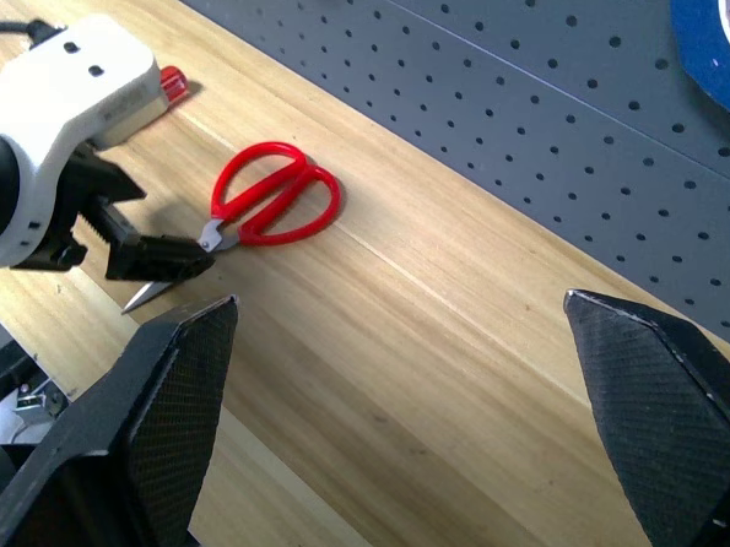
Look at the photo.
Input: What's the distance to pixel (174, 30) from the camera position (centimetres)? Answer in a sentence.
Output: Its depth is about 46.3 centimeters.
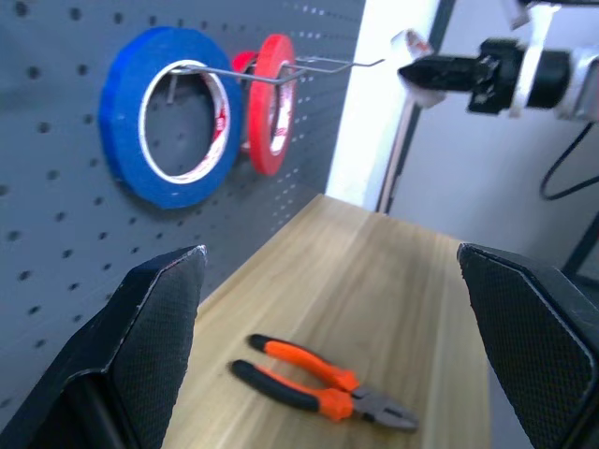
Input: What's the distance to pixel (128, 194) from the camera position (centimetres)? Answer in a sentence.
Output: Its depth is about 23.7 centimeters.
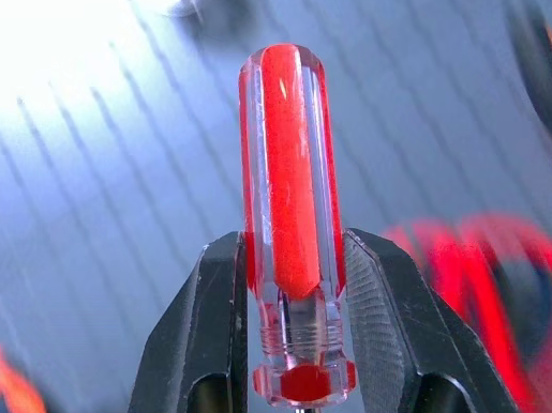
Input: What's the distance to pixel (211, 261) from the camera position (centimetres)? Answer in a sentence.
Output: Its depth is about 8.3 centimeters.
